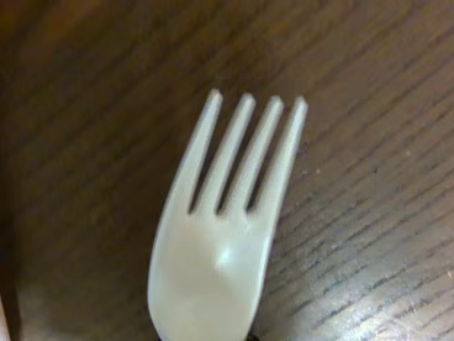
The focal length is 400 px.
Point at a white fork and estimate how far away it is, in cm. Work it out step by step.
Position in the image: (211, 251)
Edges: (153, 249), (263, 277)
Apparent size = √((263 - 153)² + (277 - 249)²) = 114 px
Real size ≈ 2.4 cm
Depth = focal length · real size / apparent size = 400 · 2.4 / 114 = 8.4 cm
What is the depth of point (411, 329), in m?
0.093
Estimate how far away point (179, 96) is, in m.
0.077
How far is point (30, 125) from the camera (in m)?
0.079
